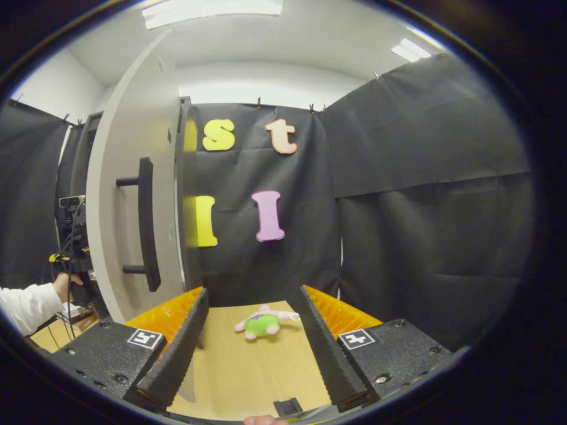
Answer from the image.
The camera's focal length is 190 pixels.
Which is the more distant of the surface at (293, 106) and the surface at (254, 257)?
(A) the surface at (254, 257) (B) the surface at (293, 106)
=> B
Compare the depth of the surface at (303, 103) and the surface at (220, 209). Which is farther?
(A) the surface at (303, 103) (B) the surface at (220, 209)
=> A
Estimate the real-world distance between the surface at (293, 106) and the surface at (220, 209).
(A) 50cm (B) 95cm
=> B
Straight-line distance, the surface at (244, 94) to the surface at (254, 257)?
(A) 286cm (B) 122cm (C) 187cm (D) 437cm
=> B
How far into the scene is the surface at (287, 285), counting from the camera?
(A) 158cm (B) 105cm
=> B
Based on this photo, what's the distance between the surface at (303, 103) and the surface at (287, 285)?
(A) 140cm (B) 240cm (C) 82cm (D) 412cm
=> A
